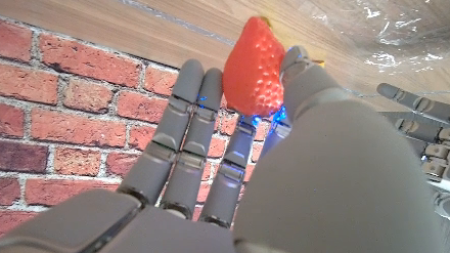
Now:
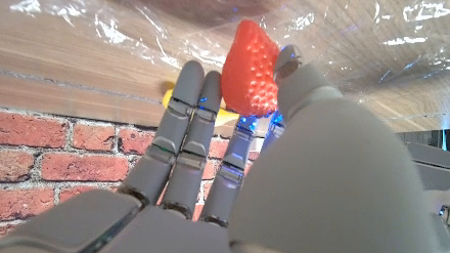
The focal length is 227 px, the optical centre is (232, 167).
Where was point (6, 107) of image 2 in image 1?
[93, 42]
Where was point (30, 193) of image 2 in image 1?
[107, 125]
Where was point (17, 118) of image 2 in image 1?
[101, 54]
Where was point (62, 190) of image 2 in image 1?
[132, 127]
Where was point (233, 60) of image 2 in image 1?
moved
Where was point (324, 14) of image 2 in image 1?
out of view
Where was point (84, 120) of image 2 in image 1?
[155, 64]
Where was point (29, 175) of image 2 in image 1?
[107, 109]
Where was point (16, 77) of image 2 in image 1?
[123, 3]
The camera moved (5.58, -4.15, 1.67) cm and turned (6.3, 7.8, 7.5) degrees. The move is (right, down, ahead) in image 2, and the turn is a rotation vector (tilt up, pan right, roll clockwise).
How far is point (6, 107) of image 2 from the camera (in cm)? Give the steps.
Match in image 1: (93, 42)
Lens distortion: small, but non-square pixels can throw off triangulation
Depth by eye ≈ 43.1 cm
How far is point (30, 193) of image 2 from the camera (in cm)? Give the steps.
Match in image 1: (107, 125)
Lens distortion: small
With the camera's turn undone = (107, 125) rotated by (-6.3, -7.8, -7.5) degrees = (62, 168)
Parallax in x = 62 − 30 = 32 px
Pixels from centre = 62 − 232 = -170 px
Depth = (focal length × move right − pixels from centre × move ahead) ÷ parallax = (227 × 5.58 − (-170) × 1.67) ÷ 32 = (1266.66 − (-283.9)) ÷ 32 = 1550.56 ÷ 32 = 48.5 cm
